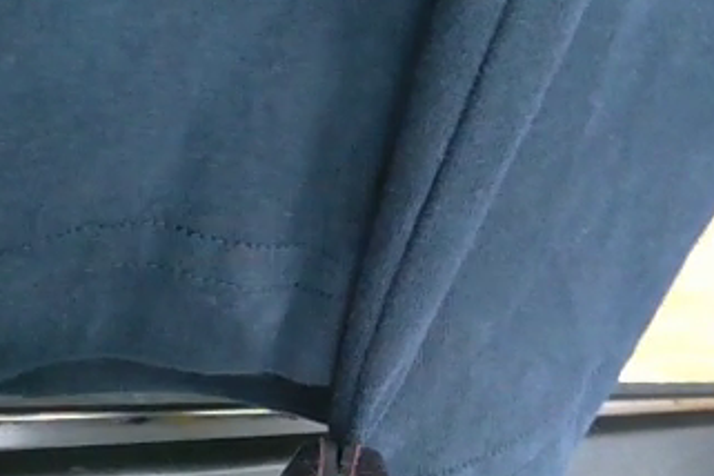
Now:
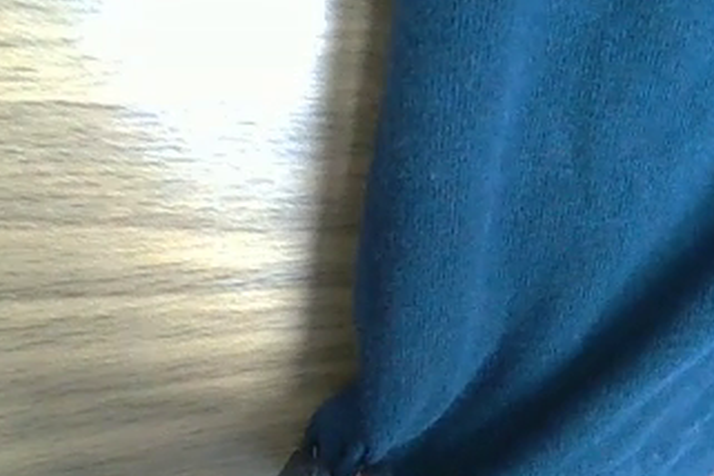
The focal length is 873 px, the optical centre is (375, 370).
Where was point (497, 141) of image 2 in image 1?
moved
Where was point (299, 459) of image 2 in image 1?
on the gripper
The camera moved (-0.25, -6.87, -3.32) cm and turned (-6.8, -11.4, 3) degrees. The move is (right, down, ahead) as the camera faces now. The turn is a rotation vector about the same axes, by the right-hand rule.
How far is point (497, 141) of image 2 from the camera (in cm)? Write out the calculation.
Same point in image 1: it moved, so can't triangulate
Depth by eye ≈ 11.2 cm
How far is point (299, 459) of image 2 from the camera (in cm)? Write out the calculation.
Same point in image 1: it moves with the camera, so can't triangulate
Depth by eye ≈ 13.3 cm
